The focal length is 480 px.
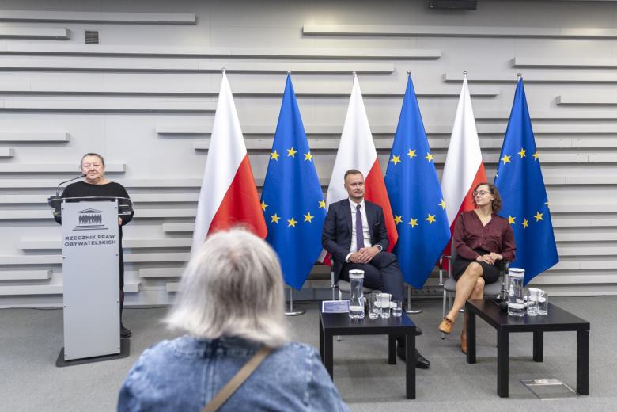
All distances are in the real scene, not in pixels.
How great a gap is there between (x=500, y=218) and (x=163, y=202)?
2991 mm

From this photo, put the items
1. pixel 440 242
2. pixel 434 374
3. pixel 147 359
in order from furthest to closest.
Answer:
pixel 440 242, pixel 434 374, pixel 147 359

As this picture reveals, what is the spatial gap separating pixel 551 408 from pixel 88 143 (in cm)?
420

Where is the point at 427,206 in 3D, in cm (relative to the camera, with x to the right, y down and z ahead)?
(104, 0, 421)

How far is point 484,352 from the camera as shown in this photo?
336 centimetres

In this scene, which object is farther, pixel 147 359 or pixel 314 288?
pixel 314 288

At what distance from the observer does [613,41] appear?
480 centimetres

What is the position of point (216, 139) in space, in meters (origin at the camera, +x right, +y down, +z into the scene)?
(-0.80, -0.57, 4.18)

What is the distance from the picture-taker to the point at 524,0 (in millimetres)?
4719

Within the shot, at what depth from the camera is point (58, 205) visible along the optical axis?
3127mm

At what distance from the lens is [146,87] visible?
4.47 metres

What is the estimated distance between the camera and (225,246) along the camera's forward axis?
104 cm

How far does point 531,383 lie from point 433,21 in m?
3.41

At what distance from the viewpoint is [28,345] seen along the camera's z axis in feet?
11.6

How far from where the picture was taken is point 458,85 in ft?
15.5

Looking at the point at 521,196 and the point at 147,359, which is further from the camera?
the point at 521,196

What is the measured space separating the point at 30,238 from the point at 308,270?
2619 mm

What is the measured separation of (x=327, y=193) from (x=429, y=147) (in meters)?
1.08

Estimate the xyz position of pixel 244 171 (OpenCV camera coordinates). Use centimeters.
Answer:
(-55, -30, 418)

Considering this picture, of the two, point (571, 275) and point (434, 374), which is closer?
point (434, 374)

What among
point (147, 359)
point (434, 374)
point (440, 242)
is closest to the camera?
point (147, 359)

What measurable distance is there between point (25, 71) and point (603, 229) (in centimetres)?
579

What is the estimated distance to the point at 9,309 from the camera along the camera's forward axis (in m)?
4.50
